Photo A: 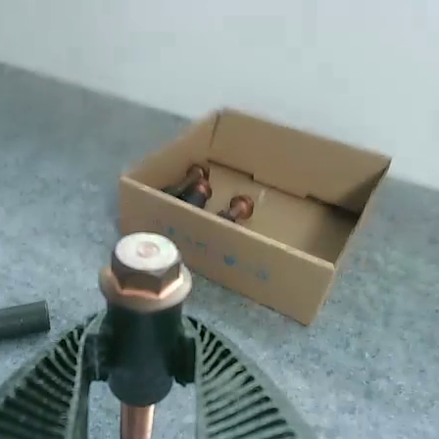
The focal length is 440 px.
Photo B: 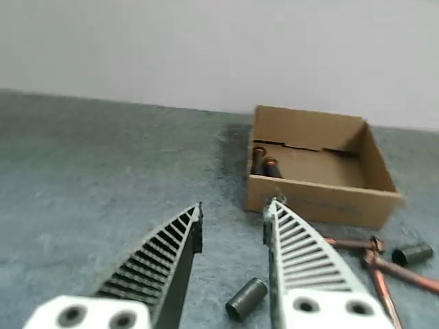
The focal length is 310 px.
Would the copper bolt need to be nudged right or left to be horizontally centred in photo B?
Left.
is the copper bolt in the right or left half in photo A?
Left.
